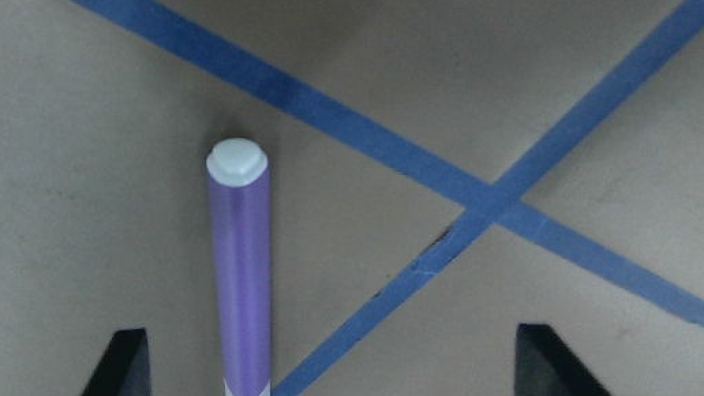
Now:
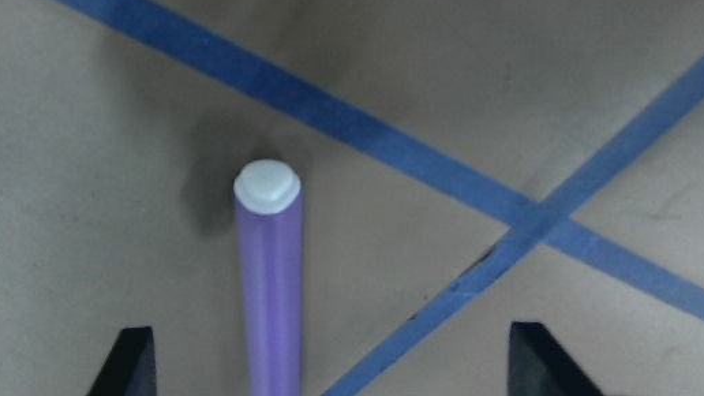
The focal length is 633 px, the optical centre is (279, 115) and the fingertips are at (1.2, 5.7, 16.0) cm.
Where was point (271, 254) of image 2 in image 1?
[240, 226]
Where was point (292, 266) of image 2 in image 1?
[260, 239]
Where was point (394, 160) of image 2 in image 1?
[355, 141]
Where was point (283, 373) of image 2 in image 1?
[253, 343]
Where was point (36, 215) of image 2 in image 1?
[23, 188]
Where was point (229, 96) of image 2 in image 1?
[203, 79]
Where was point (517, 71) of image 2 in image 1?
[465, 59]
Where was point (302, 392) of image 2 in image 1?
[273, 367]
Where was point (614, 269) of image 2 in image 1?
[565, 251]
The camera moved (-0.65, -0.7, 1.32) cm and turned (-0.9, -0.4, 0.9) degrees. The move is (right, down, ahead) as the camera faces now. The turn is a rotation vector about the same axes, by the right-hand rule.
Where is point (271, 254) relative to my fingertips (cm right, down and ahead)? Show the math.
Same point in image 1: (240, 226)
Lens distortion: small
With the camera's turn undone = (240, 226) rotated by (0.9, 0.4, -0.9) degrees = (246, 216)
Disparity in y = 216 - 254 = -38 px
Pixels from centre = 216 - 115 = 101 px
Depth = (focal length * move down - pixels from centre * move ahead) / disparity = (633 * (-0.7) - 101 * 1.32) / (-38) = (-443.1 - 133.32) / (-38) = -576.42 / (-38) = 15.2 cm
Right of the camera = (x - centre x) * depth / focal length = (271 - 279) * 15.2 / 633 = -0.2 cm
Down from the camera = (y - centre y) * depth / focal length = (254 - 115) * 15.2 / 633 = 3.3 cm
From the fingertips = (right, down, depth) - fingertips = (-0.2, 3.3, 15.2) - (1.2, 5.7, 16.0) = (-1.4, -2.4, -0.8) cm
Is that point where the fingertips would close? no
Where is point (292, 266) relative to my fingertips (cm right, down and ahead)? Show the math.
Same point in image 1: (260, 239)
Lens distortion: small
With the camera's turn undone = (260, 239) rotated by (0.9, 0.4, -0.9) degrees = (266, 229)
Disparity in y = 229 - 266 = -37 px
Pixels from centre = 229 - 115 = 114 px
Depth = (focal length * move down - pixels from centre * move ahead) / disparity = (633 * (-0.7) - 114 * 1.32) / (-37) = (-443.1 - 150.48) / (-37) = -593.58 / (-37) = 16.0 cm
Right of the camera = (x - centre x) * depth / focal length = (292 - 279) * 16.0 / 633 = 0.3 cm
Down from the camera = (y - centre y) * depth / focal length = (266 - 115) * 16.0 / 633 = 3.8 cm
From the fingertips = (right, down, depth) - fingertips = (0.3, 3.8, 16.0) - (1.2, 5.7, 16.0) = (-0.9, -1.9, 0.0) cm
Is that point where the fingertips would close? no
